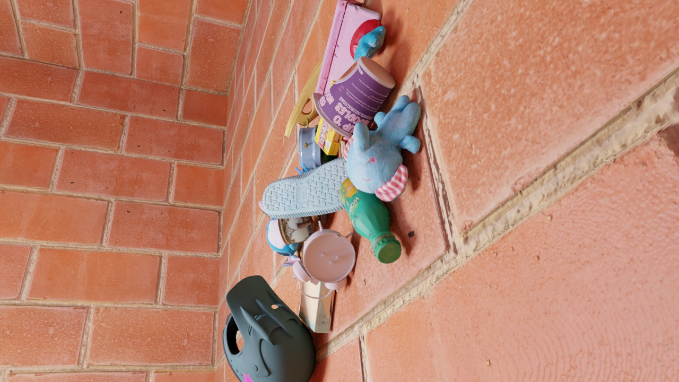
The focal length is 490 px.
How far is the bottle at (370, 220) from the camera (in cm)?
86.3
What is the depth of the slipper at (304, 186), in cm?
104.8
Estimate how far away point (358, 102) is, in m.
0.864
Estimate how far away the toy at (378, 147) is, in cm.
82.9
